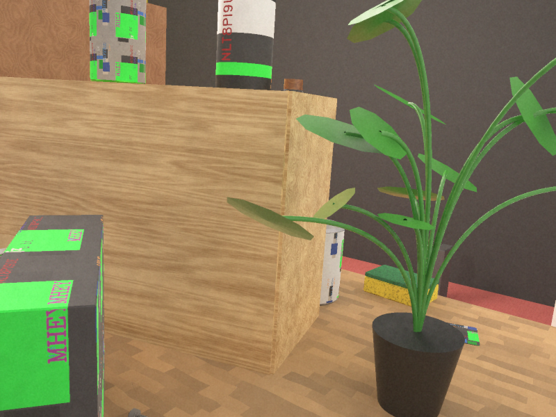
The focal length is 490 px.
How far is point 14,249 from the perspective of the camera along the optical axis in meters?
0.322

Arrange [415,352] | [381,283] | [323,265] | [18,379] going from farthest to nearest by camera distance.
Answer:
[381,283] > [323,265] > [415,352] > [18,379]

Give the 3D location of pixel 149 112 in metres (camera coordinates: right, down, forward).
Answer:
(-0.130, -0.097, 0.494)

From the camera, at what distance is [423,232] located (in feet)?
1.377

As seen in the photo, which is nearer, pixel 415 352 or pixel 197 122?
pixel 415 352

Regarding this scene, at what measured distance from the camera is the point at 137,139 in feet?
1.655

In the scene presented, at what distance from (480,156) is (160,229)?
317mm

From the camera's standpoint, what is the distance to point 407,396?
42.6 cm

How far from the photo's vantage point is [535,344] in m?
0.603

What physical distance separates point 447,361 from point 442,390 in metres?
0.034

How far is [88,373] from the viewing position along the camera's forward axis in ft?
0.823

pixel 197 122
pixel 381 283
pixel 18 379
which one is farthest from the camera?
pixel 381 283

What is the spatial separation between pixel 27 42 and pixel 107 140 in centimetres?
43.5

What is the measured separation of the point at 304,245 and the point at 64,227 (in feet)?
0.832

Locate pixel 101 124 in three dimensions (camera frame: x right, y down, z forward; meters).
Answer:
(-0.187, -0.089, 0.518)

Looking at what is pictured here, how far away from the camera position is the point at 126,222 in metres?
0.527

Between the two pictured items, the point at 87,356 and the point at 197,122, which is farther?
the point at 197,122

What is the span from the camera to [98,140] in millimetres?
523

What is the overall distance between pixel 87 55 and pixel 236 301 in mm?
641

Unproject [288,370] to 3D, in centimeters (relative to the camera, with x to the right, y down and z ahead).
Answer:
(1.1, 16.8, 50.5)

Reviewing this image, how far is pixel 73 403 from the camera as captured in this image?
25.2cm

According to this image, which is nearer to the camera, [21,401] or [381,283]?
[21,401]

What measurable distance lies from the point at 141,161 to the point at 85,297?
0.274 m
